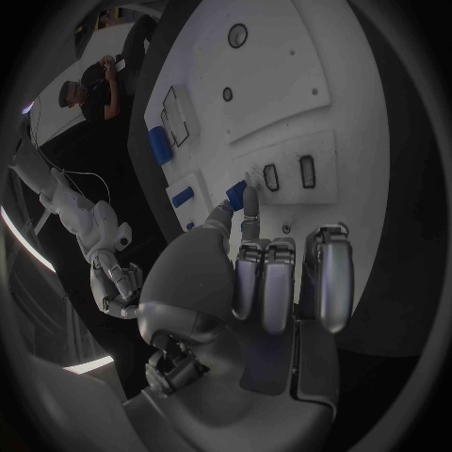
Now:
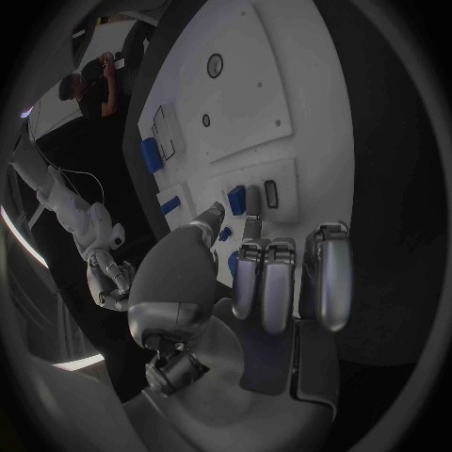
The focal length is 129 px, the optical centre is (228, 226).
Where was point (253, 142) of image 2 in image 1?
[287, 113]
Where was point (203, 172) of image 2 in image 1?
[222, 156]
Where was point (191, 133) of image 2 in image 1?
[207, 113]
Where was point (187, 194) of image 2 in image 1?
[202, 183]
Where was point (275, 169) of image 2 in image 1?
[312, 143]
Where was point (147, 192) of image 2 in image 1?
[154, 188]
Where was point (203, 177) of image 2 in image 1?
[222, 161]
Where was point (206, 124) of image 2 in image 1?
[227, 99]
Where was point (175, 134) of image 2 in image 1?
[188, 116]
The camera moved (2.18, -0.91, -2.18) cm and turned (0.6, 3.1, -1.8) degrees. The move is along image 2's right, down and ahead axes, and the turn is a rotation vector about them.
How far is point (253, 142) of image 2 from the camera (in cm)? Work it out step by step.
Match in image 1: (287, 113)
Lens distortion: too large to triangulate
Estimated depth ≈ 10.7 cm
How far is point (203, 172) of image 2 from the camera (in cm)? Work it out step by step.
Match in image 1: (222, 156)
Lens distortion: too large to triangulate
Estimated depth ≈ 18.1 cm
